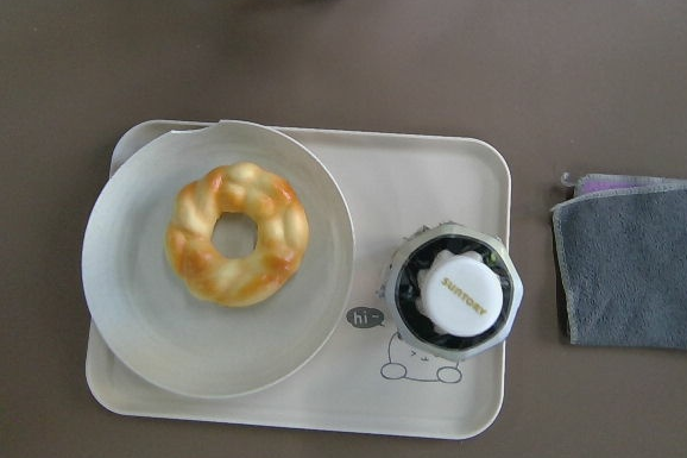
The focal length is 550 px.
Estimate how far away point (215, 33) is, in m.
0.45
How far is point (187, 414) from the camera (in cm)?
40.3
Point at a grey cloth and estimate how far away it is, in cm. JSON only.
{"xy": [643, 243], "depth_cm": 40.9}
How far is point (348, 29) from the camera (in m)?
0.44
